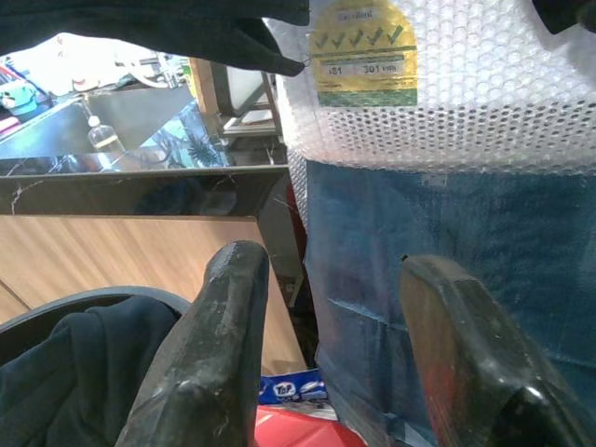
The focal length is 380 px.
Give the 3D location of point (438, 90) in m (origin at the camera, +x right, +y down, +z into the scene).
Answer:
(0.102, -0.098, 0.274)

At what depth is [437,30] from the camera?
0.249m

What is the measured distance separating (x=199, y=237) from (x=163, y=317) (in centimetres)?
44.1

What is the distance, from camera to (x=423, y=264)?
0.088 metres

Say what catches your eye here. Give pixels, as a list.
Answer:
- dark counter [141,178]

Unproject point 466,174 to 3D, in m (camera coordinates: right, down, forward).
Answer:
(0.142, -0.040, 0.316)

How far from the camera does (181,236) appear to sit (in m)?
0.690

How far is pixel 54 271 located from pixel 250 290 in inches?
39.57

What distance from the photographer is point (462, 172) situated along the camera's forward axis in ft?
1.037

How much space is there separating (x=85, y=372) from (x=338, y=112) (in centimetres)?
26.5

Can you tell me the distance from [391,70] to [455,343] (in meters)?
0.254

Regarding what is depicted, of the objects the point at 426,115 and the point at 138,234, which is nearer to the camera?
the point at 426,115

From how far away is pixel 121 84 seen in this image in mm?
1046

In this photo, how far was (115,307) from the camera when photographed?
0.252 meters

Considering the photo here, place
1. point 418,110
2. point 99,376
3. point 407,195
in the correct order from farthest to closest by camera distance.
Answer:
1. point 407,195
2. point 418,110
3. point 99,376

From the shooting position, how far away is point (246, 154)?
574 millimetres

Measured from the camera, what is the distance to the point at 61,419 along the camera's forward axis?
0.215 meters

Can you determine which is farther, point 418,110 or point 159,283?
point 159,283
